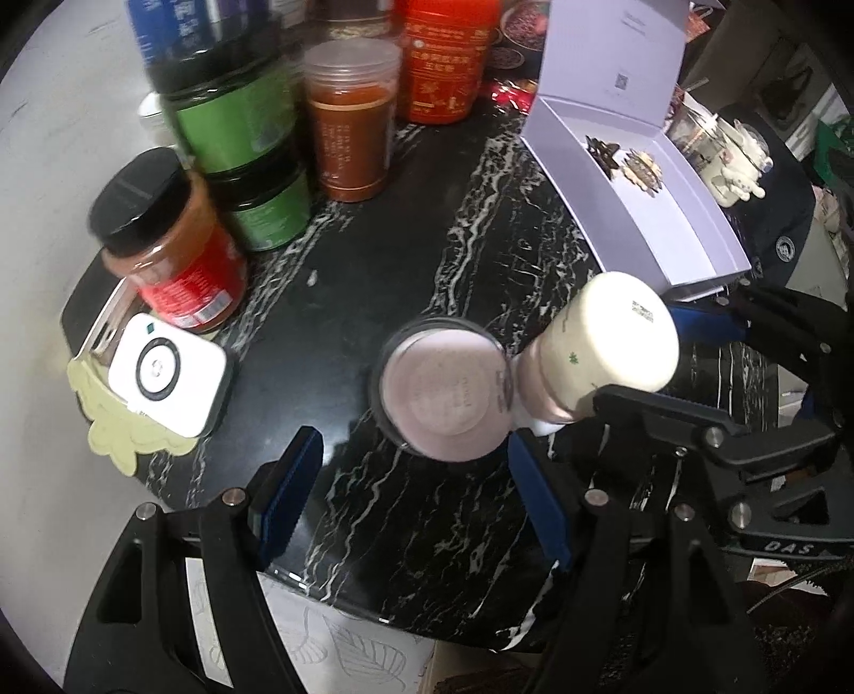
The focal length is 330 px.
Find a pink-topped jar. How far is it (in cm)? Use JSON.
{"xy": [444, 386], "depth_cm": 13.1}
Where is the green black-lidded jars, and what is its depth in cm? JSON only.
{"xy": [234, 123], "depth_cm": 11.1}
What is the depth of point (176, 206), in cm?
11.0
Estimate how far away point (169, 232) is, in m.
0.113
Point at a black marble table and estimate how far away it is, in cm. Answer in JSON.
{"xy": [427, 225], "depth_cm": 23.5}
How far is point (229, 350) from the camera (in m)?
0.188
